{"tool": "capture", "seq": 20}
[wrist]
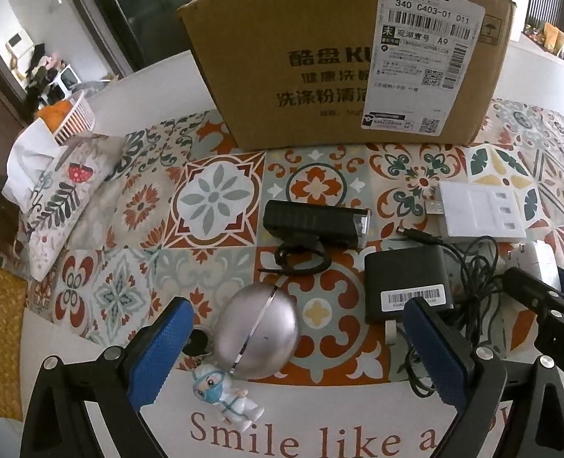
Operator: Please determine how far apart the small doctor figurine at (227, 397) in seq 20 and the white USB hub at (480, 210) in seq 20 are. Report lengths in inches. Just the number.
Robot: 8.6
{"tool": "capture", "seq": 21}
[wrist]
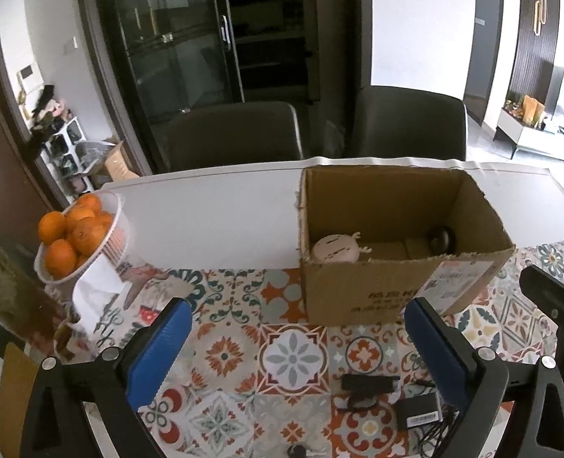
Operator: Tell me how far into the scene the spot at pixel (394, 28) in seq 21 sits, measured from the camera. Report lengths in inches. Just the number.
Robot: 35.6
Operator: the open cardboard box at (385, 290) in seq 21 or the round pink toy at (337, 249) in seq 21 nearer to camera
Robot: open cardboard box
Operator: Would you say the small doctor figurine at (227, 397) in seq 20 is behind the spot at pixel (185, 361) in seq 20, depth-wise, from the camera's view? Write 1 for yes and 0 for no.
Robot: 0
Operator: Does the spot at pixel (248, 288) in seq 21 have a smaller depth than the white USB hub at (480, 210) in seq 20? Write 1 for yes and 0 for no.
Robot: 0
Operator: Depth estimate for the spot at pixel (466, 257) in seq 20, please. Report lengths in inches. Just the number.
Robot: 6.2
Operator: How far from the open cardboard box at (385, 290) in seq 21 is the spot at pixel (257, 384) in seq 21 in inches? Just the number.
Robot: 7.9
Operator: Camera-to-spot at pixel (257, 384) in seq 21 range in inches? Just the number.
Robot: 11.4
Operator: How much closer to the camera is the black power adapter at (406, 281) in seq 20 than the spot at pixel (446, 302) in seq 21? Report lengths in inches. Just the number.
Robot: 5.5
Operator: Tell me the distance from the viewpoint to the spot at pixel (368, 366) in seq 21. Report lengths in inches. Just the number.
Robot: 11.3
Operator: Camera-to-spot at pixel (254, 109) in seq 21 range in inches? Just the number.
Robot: 23.5
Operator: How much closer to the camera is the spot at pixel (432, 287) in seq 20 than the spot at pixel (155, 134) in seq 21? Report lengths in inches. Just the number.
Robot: 56.1
